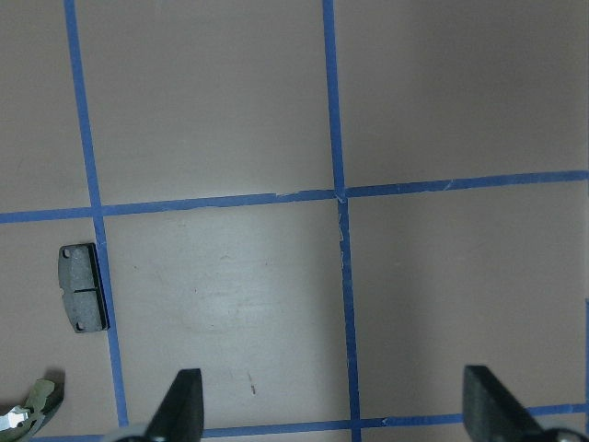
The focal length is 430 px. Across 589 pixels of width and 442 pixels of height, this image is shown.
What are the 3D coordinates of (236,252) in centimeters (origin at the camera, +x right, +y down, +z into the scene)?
(-5.9, 3.0, 42.3)

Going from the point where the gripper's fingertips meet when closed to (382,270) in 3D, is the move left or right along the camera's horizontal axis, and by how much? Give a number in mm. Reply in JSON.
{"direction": "right", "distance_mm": 72}

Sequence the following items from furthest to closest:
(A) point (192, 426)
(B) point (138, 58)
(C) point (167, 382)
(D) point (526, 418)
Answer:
(C) point (167, 382), (B) point (138, 58), (A) point (192, 426), (D) point (526, 418)

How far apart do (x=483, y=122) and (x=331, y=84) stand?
14.8cm

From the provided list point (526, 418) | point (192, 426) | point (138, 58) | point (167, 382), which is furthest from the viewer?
point (167, 382)

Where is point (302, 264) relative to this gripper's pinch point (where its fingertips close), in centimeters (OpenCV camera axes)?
(-0.7, -1.6, 26.3)

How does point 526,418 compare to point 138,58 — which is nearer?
point 526,418

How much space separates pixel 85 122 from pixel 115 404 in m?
0.29

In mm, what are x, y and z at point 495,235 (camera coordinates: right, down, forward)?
(194, 12, 417)

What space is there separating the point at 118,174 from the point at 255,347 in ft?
0.72

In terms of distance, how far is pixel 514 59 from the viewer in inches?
15.62

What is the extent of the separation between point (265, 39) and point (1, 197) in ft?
0.99

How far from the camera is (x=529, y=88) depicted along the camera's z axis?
0.40 meters

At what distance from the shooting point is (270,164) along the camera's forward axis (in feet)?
1.35

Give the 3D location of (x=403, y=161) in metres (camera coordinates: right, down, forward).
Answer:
(0.102, -0.059, 0.410)

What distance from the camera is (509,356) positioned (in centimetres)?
43.1

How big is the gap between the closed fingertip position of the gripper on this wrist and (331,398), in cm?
30.6

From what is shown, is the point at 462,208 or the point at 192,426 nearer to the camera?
the point at 192,426

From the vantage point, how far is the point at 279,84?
403mm

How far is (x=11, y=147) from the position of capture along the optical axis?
1.358 feet

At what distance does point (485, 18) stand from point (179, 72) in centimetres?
28.9

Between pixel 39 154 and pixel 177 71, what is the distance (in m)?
0.16

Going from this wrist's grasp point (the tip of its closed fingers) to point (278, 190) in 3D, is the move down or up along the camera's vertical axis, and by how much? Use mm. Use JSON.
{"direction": "up", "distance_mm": 89}

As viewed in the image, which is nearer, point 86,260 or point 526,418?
point 526,418

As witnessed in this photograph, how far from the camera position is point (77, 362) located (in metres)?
0.44

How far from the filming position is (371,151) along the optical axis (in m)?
0.41

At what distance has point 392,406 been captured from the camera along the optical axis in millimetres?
440
